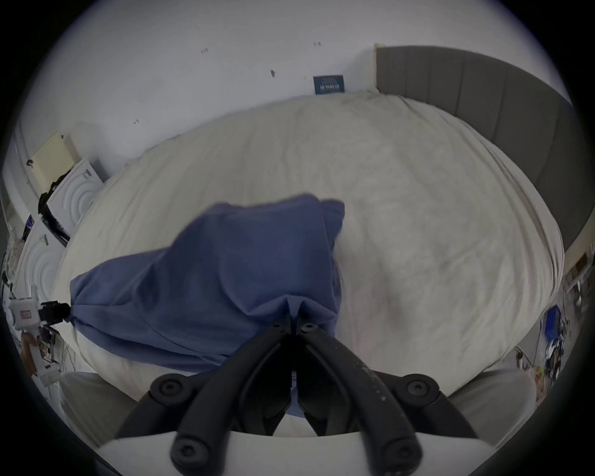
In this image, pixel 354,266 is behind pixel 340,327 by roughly 1.1 inches.
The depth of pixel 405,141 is 10.9 inches.
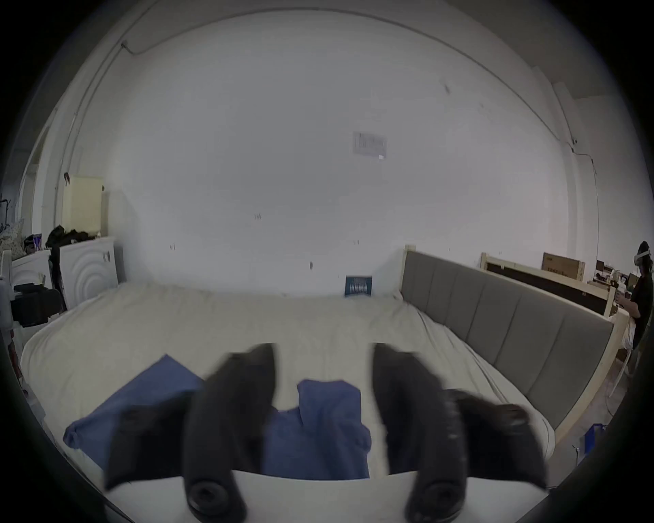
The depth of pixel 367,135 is 41.6 inches.
